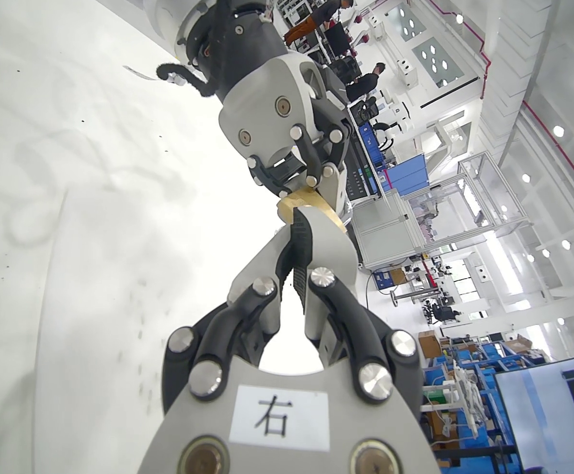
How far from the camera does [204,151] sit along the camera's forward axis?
0.387 metres

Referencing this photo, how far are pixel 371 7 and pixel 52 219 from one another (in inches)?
342.88

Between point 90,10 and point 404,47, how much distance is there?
25.798 ft

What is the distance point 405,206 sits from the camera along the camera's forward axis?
3092 millimetres

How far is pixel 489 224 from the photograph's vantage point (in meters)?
2.853

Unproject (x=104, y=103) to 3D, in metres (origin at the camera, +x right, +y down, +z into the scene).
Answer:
(-0.226, -0.165, 0.262)

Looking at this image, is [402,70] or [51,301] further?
[402,70]

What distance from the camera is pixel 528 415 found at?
134.3 cm

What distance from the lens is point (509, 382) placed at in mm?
1477

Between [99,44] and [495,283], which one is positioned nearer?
[99,44]

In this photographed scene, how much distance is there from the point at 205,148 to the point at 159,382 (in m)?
0.342

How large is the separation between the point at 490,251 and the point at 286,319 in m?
6.946

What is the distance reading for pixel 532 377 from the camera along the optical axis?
1427mm

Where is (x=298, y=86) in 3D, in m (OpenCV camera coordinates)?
(0.009, -0.100, 0.146)

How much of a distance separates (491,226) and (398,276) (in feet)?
4.361

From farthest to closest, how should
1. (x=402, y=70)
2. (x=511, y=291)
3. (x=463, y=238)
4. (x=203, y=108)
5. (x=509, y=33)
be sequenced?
(x=402, y=70)
(x=511, y=291)
(x=509, y=33)
(x=463, y=238)
(x=203, y=108)

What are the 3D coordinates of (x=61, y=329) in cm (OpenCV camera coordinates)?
(-18.1, 7.5, 17.6)

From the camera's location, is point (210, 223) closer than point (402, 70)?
Yes

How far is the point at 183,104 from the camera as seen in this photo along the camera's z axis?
37.6 centimetres

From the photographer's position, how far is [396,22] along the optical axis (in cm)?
555.7

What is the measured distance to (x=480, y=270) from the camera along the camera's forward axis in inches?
212.36

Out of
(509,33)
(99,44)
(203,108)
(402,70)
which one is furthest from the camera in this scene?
(402,70)

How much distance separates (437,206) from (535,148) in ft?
11.455
